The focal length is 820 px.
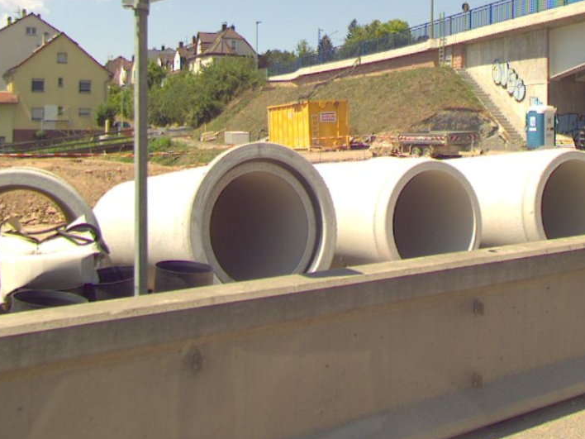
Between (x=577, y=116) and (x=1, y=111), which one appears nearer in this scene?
(x=577, y=116)

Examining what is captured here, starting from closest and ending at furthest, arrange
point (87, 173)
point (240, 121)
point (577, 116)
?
point (87, 173) → point (577, 116) → point (240, 121)

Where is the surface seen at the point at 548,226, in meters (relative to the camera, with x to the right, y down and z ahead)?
(2.56, 0.06, 8.22)

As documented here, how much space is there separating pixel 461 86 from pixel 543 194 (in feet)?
136

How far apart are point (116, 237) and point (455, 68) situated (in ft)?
147

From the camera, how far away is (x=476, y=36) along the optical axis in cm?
5115

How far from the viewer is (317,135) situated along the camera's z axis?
42.9 meters

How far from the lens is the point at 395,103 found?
158ft

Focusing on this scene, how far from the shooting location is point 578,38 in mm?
42791

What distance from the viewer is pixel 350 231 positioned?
7.22 meters

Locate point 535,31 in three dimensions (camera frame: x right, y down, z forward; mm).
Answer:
(13863, -10265, 45549)

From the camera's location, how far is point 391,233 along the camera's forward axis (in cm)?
835

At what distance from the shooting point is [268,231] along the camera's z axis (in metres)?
7.49

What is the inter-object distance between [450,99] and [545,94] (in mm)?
5292

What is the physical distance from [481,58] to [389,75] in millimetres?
6474

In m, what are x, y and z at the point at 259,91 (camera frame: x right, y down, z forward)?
(-3.05, -11.84, 77.95)

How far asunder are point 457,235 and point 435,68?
1740 inches

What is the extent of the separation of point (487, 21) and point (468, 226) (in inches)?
1751

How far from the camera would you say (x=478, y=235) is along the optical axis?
727cm

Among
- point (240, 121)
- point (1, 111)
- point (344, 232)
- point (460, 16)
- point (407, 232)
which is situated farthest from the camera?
point (1, 111)

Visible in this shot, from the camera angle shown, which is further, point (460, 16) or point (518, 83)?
point (460, 16)

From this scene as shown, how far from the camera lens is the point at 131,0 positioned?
10.3 ft

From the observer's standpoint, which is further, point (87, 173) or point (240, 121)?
point (240, 121)
